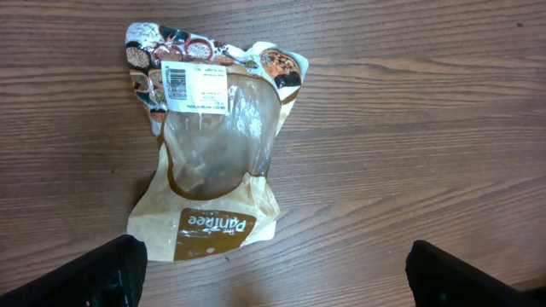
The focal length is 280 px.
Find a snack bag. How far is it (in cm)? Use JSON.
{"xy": [217, 90], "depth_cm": 21.9}
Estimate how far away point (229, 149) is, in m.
0.243
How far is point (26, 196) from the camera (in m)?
0.256
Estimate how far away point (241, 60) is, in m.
0.228
